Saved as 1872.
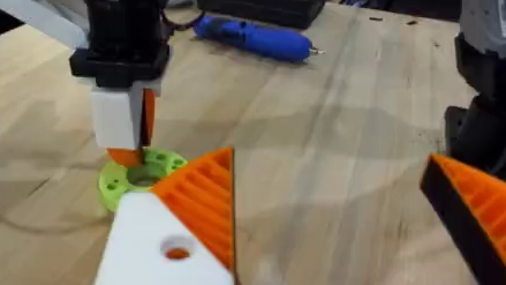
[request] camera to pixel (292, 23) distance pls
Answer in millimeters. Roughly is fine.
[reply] 791
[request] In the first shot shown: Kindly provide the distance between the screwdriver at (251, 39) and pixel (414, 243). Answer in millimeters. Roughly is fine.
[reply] 409
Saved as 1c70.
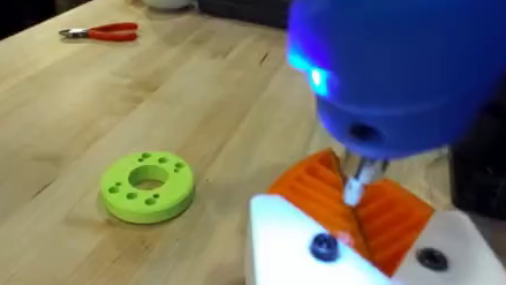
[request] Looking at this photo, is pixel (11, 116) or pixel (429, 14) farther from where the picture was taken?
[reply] pixel (11, 116)
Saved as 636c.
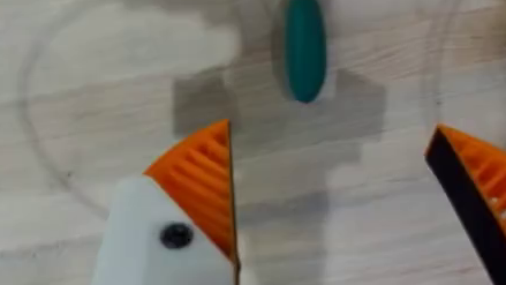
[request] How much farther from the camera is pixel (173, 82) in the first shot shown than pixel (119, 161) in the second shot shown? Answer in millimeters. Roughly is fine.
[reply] 178
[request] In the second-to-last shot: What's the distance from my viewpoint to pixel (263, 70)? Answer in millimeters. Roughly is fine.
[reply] 654
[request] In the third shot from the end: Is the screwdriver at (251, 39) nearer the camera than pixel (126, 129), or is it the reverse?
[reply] pixel (126, 129)
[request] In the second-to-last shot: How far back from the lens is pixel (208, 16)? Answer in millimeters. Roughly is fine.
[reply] 841
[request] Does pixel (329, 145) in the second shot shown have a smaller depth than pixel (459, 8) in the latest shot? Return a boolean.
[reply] False
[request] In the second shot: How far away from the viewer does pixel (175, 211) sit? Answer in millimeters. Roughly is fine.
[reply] 380
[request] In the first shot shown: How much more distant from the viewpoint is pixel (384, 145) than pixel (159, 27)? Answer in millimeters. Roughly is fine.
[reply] 174
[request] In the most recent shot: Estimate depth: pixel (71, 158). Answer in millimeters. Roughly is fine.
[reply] 372
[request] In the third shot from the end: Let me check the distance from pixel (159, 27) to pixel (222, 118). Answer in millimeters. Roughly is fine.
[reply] 209
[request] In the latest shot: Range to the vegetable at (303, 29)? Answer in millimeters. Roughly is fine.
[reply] 346
